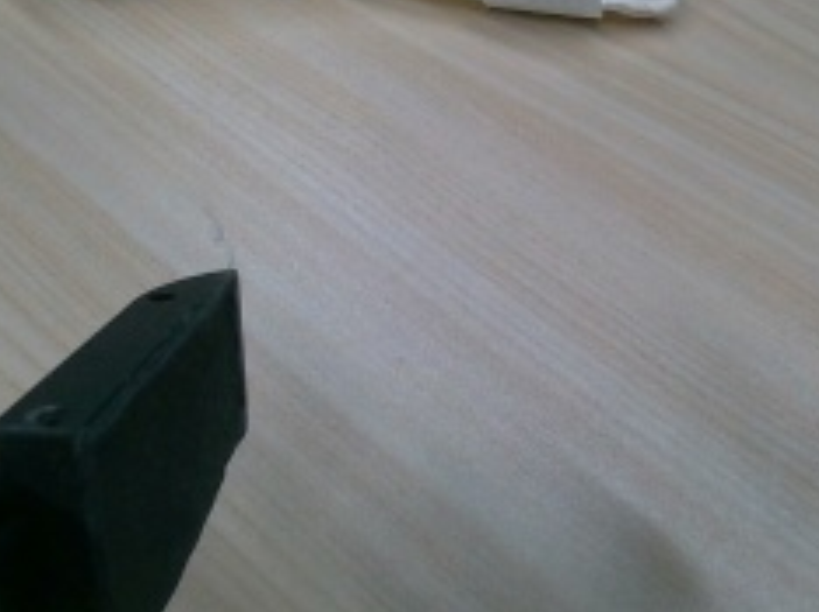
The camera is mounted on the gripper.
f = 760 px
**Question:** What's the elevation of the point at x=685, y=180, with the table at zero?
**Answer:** It's 0.0 cm up.

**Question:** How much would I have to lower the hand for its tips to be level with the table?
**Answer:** I'd estimate 2.9 cm.

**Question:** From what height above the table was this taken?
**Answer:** It's 12.7 cm up.

